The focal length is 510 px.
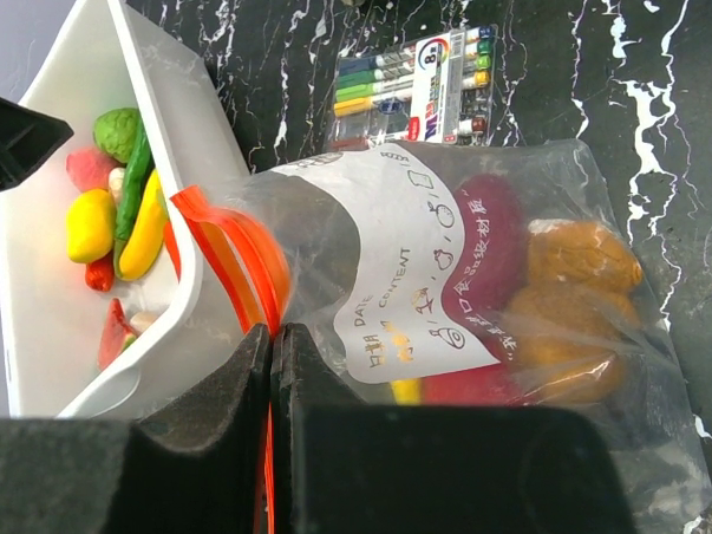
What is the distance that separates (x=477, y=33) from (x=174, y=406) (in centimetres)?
39.0

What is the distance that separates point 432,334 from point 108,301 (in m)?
0.55

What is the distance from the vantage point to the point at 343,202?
0.17m

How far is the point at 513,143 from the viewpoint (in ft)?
1.24

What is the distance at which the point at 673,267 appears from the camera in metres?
0.31

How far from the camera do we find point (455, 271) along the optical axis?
0.664 ft

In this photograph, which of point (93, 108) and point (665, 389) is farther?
point (93, 108)

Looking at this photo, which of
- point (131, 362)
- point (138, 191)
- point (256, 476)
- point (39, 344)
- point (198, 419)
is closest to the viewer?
point (198, 419)

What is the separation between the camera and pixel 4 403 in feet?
2.23

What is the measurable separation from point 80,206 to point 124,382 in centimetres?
31.4

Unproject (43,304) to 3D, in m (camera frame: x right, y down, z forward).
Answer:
(-0.361, 0.043, 0.554)

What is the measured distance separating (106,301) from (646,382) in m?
0.57

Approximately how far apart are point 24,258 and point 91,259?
0.07m

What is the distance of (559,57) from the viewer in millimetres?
369

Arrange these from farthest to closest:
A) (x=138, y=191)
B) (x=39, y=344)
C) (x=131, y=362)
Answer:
(x=138, y=191)
(x=39, y=344)
(x=131, y=362)

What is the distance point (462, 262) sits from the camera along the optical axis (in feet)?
0.68

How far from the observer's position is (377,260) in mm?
176

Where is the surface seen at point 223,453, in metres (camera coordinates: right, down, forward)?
(-0.017, 0.024, 0.064)

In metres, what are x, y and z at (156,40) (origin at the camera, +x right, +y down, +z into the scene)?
(-0.207, -0.235, 0.514)

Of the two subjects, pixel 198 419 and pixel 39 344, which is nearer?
pixel 198 419

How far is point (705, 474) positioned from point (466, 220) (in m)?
0.21

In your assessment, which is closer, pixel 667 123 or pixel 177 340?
pixel 667 123

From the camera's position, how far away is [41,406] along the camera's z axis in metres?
0.49
